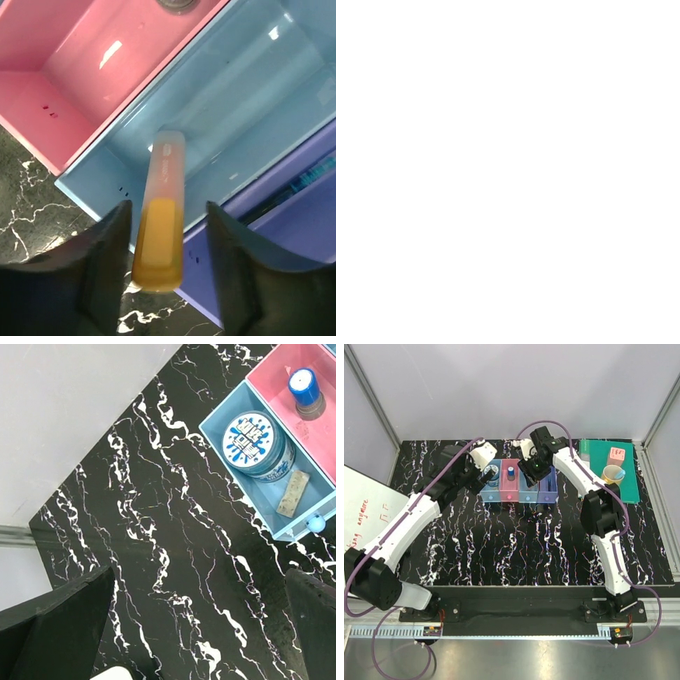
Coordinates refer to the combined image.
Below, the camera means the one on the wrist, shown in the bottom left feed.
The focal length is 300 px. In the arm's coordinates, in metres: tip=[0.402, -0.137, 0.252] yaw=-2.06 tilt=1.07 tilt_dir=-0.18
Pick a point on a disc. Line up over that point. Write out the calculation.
Disc: pixel (258, 444)
Where the gripper would land: (298, 574)
Gap right in the picture ≈ -0.022 m
Gap up in the picture ≈ 0.135 m
Picture right, in the arm's axes = (cos(yaw), sin(yaw)) = (cos(-2.06), sin(-2.06)) = (-0.470, -0.883)
Picture up, in the arm's axes = (-sin(yaw), cos(yaw)) = (0.883, -0.470)
Move = gap right × picture right + gap up × picture up = -0.022 × (-0.470, -0.883) + 0.135 × (0.883, -0.470) = (0.130, -0.044) m
Target = tip + move = (0.402, -0.137) + (0.130, -0.044) = (0.532, -0.181) m
Length of the move = √(0.130² + (-0.044)²) = 0.137 m
Lined up before the move (within 0.02 m)? 0.137 ≥ 0.02, so no
